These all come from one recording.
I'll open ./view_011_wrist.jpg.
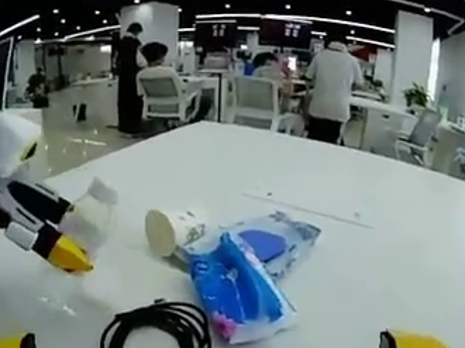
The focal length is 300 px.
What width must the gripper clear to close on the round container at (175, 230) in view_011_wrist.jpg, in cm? Looks like 6.2 cm.
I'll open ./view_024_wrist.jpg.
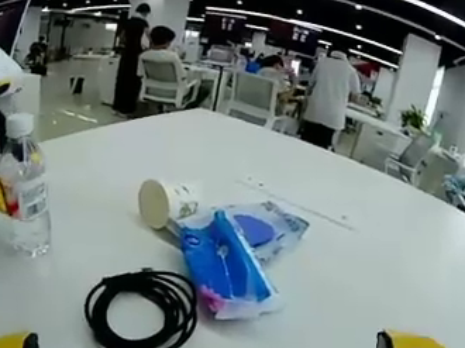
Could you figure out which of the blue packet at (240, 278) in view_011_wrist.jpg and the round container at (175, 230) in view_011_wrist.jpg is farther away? the round container
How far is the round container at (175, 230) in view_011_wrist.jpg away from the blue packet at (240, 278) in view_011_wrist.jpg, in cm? 11.8 cm
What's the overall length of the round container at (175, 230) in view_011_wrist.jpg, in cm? Somewhere around 9.0 cm.
